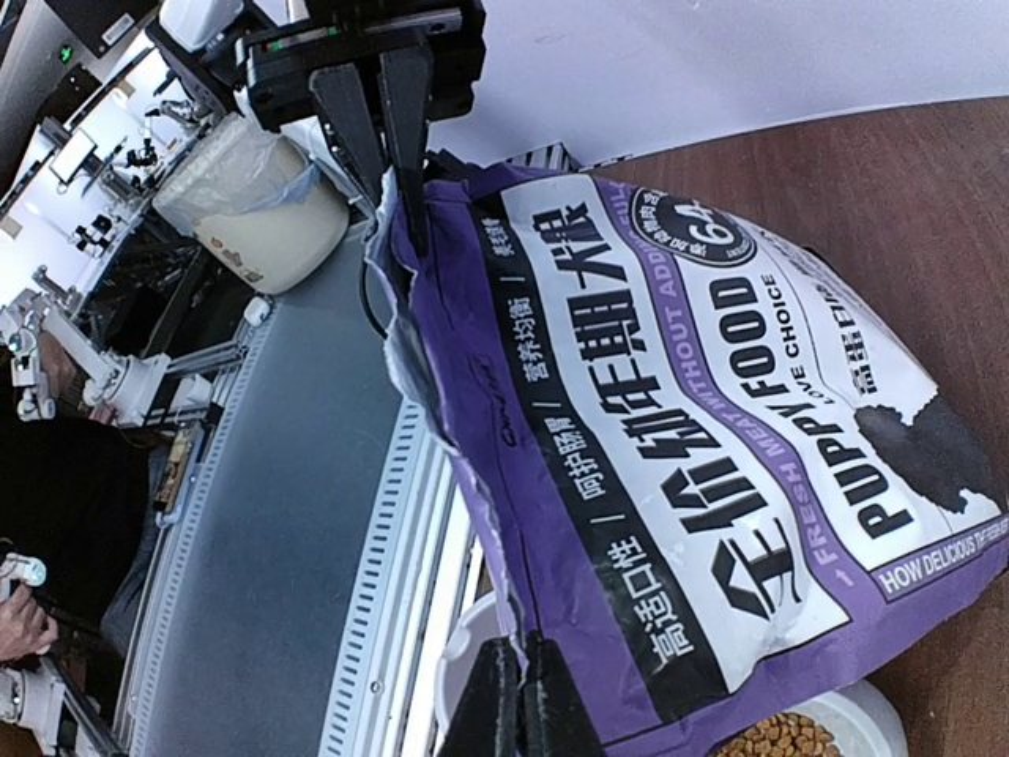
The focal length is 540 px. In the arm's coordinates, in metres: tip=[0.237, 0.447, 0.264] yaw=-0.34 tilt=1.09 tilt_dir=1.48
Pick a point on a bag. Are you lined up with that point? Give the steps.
Bag: pixel (730, 497)
Going straight down, the gripper lands at: (700, 677)
Gap right in the picture: about 0.041 m
Gap up in the picture: about 0.045 m
Picture right, in the arm's axes = (cos(yaw), sin(yaw)) = (cos(-0.34), sin(-0.34)) = (0.943, -0.333)
Picture up, in the arm's axes = (-sin(yaw), cos(yaw)) = (0.333, 0.943)
Move = gap right * picture right + gap up * picture up = 0.041 * (0.943, -0.333) + 0.045 * (0.333, 0.943) = (0.054, 0.029) m
New position = tip + move = (0.237, 0.447) + (0.054, 0.029) = (0.291, 0.476) m
Distance to move = sqrt(0.054^2 + 0.029^2) = 0.061 m
Lined up (within 0.02 m)? 0.061 >= 0.02, so no
